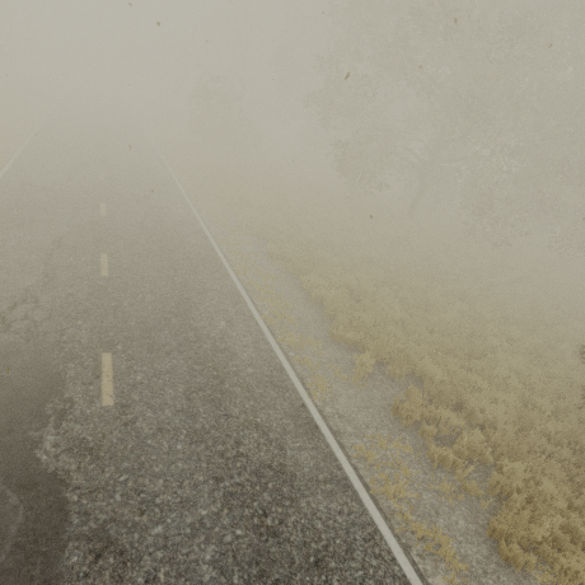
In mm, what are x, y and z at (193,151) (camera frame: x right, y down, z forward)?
(-7430, -10414, 31898)

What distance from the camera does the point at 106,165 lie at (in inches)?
838

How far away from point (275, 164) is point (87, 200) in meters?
21.0

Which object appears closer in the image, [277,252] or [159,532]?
[159,532]

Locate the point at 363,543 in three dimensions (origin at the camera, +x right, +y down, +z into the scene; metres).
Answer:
(0.98, 3.47, 5.29)

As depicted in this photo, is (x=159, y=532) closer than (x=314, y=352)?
Yes

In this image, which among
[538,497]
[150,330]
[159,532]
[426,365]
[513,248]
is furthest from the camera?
[513,248]

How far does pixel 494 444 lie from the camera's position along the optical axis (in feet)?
26.9

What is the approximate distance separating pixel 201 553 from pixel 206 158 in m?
28.3

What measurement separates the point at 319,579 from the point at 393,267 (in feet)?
44.8

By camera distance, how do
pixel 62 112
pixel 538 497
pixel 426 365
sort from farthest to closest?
pixel 62 112, pixel 426 365, pixel 538 497

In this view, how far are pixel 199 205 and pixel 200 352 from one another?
488 inches

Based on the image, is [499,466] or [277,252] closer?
[499,466]

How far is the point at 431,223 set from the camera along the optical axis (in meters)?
28.0

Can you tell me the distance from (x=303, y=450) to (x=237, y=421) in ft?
4.07

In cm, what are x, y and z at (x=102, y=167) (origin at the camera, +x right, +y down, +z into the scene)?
(-941, -609, 2085)

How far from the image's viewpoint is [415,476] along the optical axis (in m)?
6.92

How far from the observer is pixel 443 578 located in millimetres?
5212

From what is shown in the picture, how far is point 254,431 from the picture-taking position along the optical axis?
6726 mm

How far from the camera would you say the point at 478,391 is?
1025 cm

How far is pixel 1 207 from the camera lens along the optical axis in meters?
13.3
